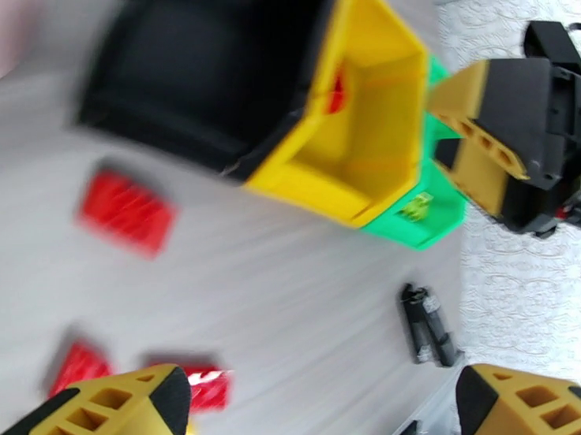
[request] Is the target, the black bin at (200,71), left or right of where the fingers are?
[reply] left
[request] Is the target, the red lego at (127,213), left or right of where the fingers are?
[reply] left
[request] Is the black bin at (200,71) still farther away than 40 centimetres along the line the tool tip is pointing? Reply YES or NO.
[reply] NO.
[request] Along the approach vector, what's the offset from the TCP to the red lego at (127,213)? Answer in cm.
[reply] 9.7
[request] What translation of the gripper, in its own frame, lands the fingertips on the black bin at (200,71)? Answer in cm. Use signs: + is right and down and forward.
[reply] -8.0, -9.2, 17.3
